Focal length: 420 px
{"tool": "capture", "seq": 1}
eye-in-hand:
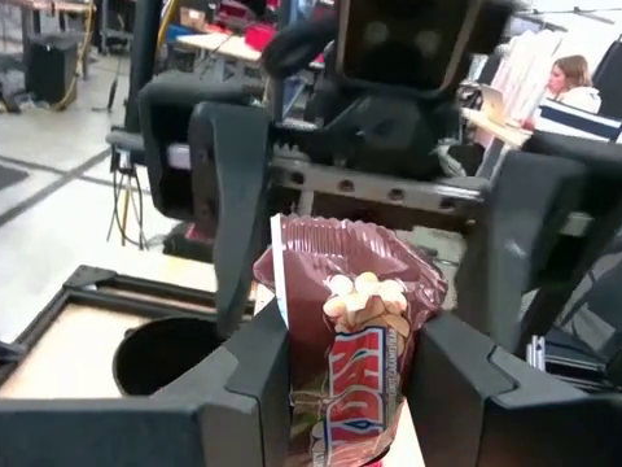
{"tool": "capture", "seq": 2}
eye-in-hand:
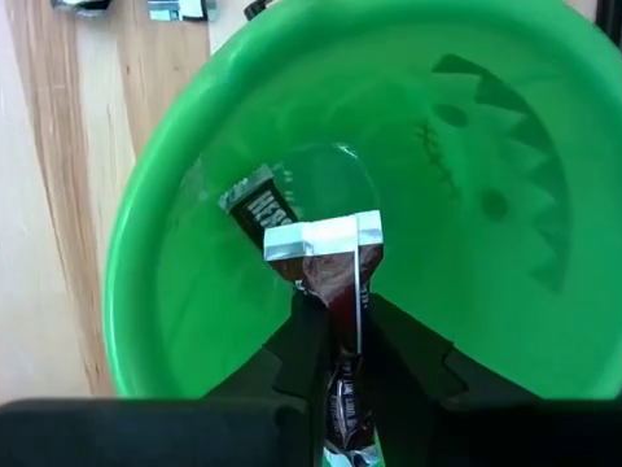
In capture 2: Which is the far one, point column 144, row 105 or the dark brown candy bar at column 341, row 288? point column 144, row 105
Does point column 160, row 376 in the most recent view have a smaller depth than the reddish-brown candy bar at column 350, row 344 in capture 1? no
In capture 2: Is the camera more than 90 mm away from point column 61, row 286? yes
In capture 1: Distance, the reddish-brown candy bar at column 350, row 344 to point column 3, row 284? 2229 mm
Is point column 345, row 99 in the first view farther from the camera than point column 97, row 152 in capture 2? no
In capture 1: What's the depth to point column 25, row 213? 2355 mm
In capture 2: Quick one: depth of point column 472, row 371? 65 mm
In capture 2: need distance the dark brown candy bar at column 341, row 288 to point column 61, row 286 183 mm
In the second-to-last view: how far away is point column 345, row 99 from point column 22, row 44 4884 mm
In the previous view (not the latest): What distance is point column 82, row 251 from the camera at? 2179 mm
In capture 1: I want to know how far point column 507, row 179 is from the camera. 139 mm
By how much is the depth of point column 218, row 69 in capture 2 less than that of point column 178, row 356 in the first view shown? 429 mm
